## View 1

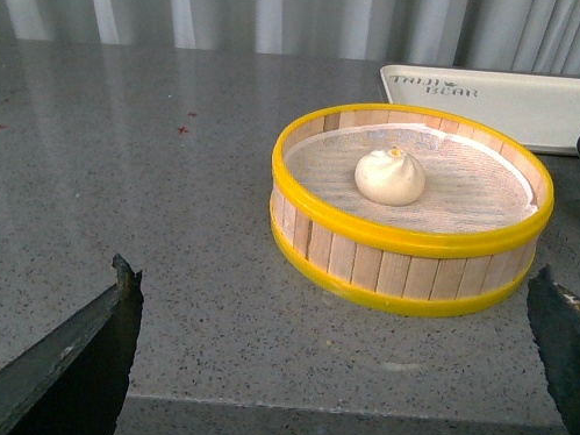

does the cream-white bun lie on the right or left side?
right

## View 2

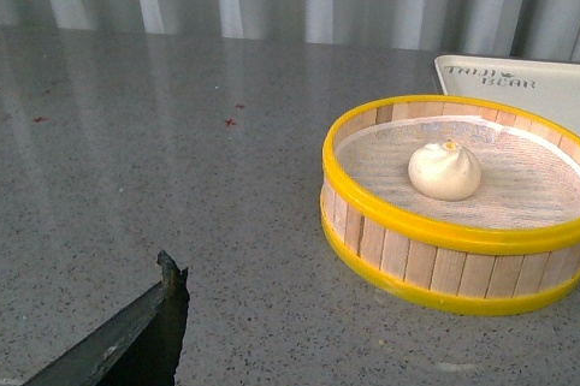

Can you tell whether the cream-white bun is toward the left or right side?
right

